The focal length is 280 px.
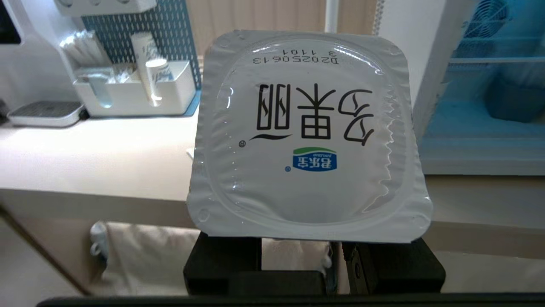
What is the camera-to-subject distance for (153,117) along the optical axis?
77.4cm

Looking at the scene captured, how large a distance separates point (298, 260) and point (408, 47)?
59.9 centimetres

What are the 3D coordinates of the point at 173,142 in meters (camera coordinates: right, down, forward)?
(-0.243, -0.027, 0.672)

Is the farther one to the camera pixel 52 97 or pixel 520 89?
pixel 52 97

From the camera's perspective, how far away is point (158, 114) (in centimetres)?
77.0

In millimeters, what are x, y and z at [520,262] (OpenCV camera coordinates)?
(619, 275, 682)

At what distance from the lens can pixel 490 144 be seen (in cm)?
53.2

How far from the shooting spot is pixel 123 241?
871 mm

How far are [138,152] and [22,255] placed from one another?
0.478 m

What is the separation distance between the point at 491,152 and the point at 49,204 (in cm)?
90.7

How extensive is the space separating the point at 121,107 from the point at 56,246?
43.9cm

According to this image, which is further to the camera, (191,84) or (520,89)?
(191,84)

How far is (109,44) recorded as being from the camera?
2.581 feet

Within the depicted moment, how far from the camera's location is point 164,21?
75.2 centimetres

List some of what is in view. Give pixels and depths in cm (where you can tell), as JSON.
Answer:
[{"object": "dark tub", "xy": [513, 100], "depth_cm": 56.3}, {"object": "cup", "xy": [308, 136]}]

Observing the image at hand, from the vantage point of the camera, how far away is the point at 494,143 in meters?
0.533

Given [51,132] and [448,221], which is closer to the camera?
[448,221]

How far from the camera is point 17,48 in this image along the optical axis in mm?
715
